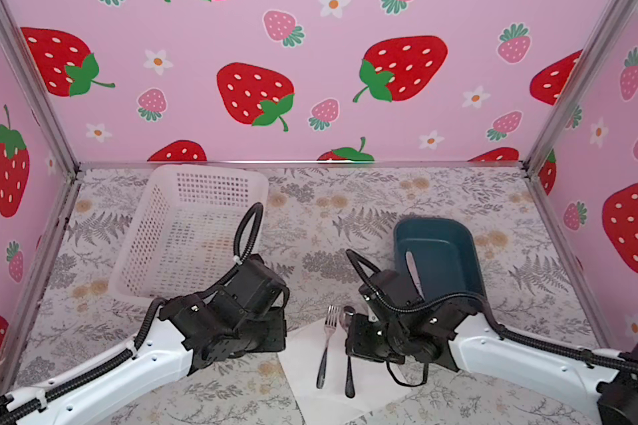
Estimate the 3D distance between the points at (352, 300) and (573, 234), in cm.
56.5
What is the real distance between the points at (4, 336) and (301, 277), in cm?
61.9
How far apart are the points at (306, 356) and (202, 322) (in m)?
0.407
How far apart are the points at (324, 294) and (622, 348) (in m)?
0.611
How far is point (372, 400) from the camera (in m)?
0.868
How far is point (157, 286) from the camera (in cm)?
101.8
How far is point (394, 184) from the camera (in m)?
1.206
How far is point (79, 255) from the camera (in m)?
1.068
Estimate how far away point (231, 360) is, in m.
0.917
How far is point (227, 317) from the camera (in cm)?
61.4
